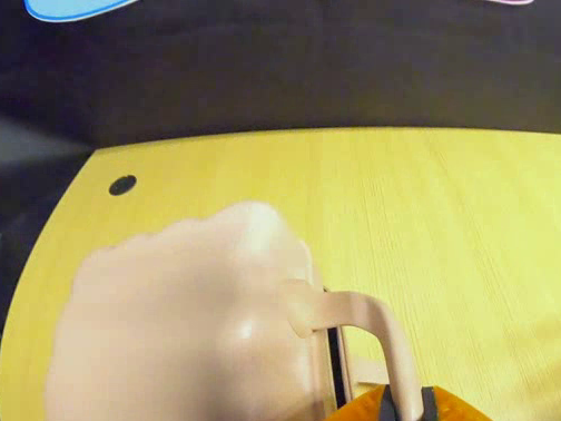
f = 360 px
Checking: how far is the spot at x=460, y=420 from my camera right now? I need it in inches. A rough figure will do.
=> 3 inches, roughly.
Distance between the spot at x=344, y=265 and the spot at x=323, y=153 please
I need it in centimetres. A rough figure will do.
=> It's about 25 centimetres.
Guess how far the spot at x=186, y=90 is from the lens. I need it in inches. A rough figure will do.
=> Approximately 23 inches.
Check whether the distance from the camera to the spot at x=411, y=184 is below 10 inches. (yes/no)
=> no
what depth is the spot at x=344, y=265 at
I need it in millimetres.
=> 412 millimetres or so.
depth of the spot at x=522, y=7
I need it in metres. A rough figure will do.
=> Close to 0.38 metres.
